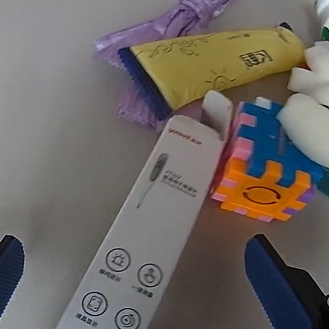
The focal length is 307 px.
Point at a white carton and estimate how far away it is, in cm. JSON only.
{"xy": [114, 295], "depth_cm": 9.2}
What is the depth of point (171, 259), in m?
0.10
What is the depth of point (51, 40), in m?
0.20
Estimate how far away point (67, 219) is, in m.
0.14
